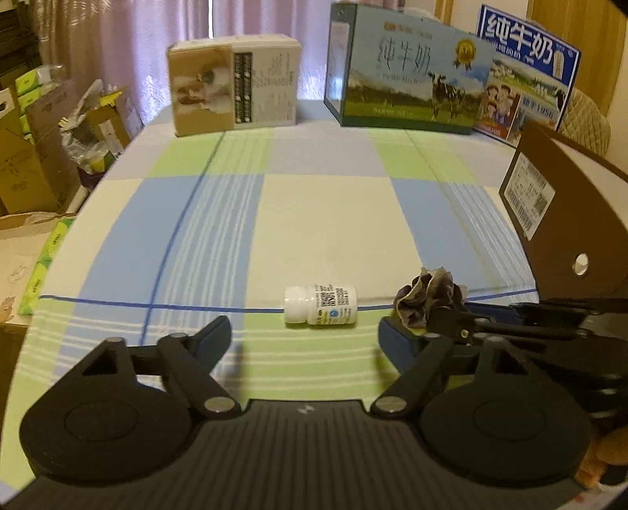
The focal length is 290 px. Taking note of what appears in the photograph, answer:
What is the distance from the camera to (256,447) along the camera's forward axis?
0.155 ft

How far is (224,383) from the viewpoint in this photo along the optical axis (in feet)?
0.531

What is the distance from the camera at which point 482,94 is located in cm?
44.9

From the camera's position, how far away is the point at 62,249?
8.67 inches

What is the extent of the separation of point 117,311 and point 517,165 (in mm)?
444

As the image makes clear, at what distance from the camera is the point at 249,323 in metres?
0.193

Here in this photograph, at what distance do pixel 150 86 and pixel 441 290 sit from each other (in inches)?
58.20

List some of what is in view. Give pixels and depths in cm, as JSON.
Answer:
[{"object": "white bottle", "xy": [320, 305], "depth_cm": 18.3}]

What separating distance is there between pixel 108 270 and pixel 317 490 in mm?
246

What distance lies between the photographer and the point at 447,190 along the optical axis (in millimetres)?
327

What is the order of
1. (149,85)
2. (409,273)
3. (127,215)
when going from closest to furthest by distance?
(409,273) → (127,215) → (149,85)

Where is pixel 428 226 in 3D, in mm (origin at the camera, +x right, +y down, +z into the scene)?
(122, -24, 277)

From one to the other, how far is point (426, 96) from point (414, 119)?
0.048 meters

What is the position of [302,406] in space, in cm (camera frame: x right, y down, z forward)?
(-0.1, 3.6, 6.0)

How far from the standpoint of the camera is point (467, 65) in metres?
0.367

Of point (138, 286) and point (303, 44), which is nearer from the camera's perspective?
point (138, 286)

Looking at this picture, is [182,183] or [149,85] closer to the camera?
[182,183]

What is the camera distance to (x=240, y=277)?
21.9cm
